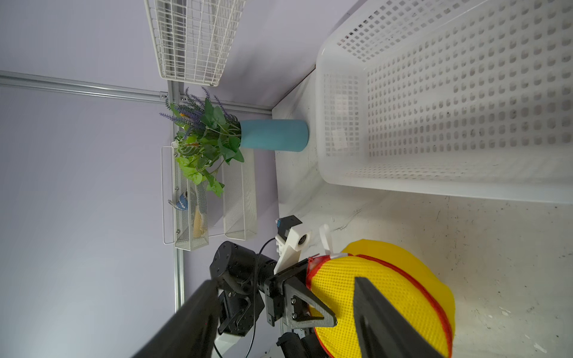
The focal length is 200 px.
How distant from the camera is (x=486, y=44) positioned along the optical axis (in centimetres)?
26.4

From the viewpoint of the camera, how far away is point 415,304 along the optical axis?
219mm

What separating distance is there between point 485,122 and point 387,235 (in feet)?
0.78

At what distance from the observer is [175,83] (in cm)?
61.4

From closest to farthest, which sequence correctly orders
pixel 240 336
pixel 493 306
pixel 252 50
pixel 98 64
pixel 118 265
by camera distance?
pixel 493 306 < pixel 240 336 < pixel 252 50 < pixel 98 64 < pixel 118 265

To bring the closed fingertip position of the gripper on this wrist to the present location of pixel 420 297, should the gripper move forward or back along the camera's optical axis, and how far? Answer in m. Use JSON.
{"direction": "forward", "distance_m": 0.126}

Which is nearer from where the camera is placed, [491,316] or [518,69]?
[518,69]

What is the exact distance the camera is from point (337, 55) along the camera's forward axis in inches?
16.08

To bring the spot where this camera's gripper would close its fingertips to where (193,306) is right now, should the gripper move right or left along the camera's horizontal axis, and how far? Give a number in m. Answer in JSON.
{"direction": "left", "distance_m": 0.034}

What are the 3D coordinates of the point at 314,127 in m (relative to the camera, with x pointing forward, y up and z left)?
(0.612, 0.135, -0.097)

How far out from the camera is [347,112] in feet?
1.42

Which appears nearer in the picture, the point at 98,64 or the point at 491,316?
the point at 491,316

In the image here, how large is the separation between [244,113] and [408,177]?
2.318 ft

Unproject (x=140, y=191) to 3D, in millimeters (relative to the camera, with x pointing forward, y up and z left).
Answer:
(681, -52, 484)

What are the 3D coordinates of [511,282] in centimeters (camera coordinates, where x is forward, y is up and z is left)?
(25.6, -12.8, -29.2)

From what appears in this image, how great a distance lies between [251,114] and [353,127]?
534 millimetres

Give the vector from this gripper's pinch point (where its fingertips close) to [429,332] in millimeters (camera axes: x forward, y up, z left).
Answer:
(115, -103, -153)

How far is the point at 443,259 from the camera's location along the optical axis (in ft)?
1.06

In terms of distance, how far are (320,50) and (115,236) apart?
2.577 ft

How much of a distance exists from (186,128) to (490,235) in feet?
1.95

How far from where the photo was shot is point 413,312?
21.8cm

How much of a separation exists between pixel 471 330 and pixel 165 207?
2.661 feet

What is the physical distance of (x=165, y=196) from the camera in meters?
0.71

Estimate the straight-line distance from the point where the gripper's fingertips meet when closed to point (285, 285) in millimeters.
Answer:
226

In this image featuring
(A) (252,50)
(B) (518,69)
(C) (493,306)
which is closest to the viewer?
(B) (518,69)

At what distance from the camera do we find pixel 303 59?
1.832ft

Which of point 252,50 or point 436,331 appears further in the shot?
point 252,50
